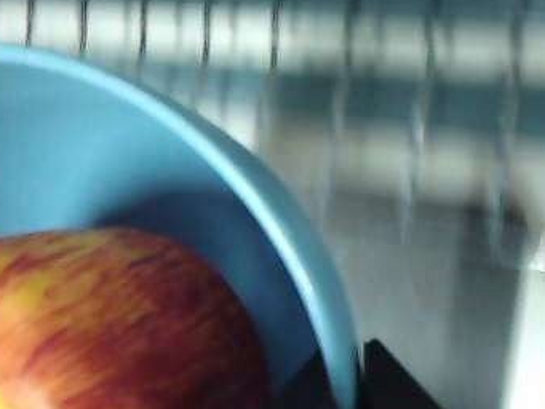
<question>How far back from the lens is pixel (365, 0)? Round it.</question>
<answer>around 0.27 m</answer>
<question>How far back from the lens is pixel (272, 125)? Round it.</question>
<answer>around 0.29 m</answer>
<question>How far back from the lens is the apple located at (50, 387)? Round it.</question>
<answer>around 0.11 m</answer>
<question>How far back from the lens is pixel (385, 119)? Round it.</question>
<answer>around 0.27 m</answer>
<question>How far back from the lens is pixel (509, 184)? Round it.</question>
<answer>around 0.24 m</answer>
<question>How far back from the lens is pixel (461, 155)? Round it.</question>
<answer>around 0.25 m</answer>
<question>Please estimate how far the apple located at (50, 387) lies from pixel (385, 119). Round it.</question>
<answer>around 0.18 m</answer>
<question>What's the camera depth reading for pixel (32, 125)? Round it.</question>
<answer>around 0.15 m</answer>
